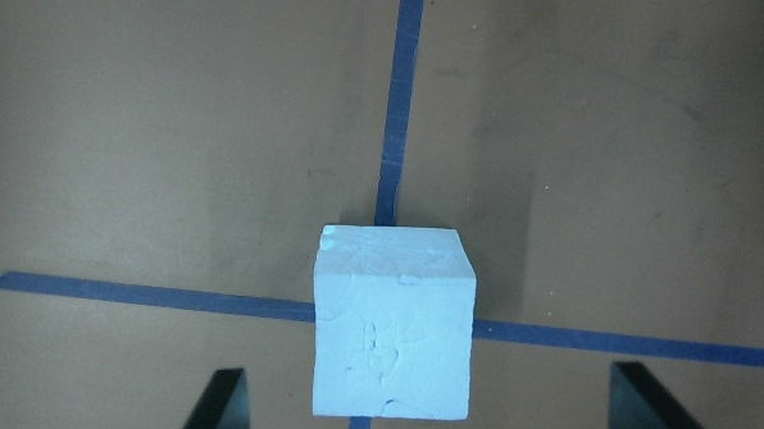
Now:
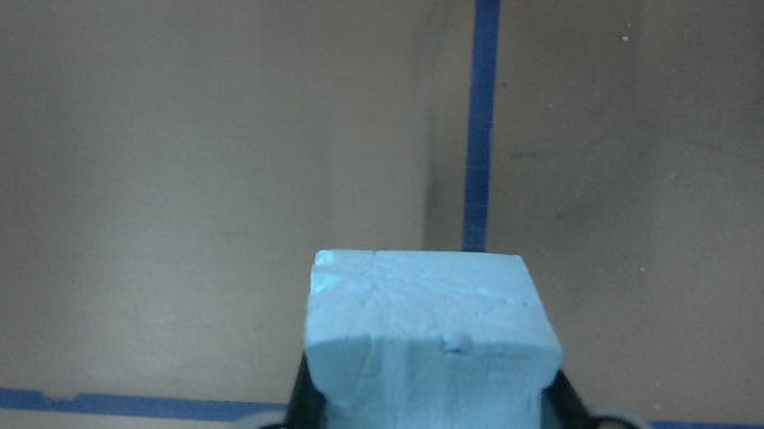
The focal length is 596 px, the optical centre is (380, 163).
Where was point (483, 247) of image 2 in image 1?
[402, 159]
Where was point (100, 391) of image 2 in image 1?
[28, 270]
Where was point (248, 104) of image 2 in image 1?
[183, 0]
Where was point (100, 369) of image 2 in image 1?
[29, 249]
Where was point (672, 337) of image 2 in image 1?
[568, 252]
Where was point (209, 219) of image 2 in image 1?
[140, 111]
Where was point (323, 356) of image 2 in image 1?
moved
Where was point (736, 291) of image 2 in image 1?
[629, 214]
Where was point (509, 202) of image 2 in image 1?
[429, 116]
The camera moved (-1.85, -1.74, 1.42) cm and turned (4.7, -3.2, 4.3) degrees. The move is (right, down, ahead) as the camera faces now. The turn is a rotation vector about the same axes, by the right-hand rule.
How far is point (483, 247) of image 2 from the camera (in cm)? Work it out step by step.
Match in image 1: (402, 159)
Lens distortion: small
Corrected for the turn = (402, 159) rotated by (-4.7, 3.2, -4.3) degrees = (437, 205)
Disparity in x = 437 − 483 = -46 px
Pixels from centre = 437 − 380 = 57 px
Depth = (focal length × move right − pixels from centre × move ahead) ÷ disparity = (596 × (-1.85) − 57 × 1.42) ÷ (-46) = (-1102.6 − 80.94) ÷ (-46) = -1183.54 ÷ (-46) = 25.7 cm
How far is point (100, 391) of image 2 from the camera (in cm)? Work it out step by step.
Match in image 1: (28, 270)
Lens distortion: small
Corrected for the turn = (28, 270) rotated by (-4.7, 3.2, -4.3) degrees = (76, 342)
Disparity in y = 342 − 391 = -49 px
Pixels from centre = 342 − 163 = 179 px
Depth = (focal length × move down − pixels from centre × move ahead) ÷ disparity = (596 × (-1.74) − 179 × 1.42) ÷ (-49) = (-1037.04 − 254.18) ÷ (-49) = -1291.22 ÷ (-49) = 26.4 cm
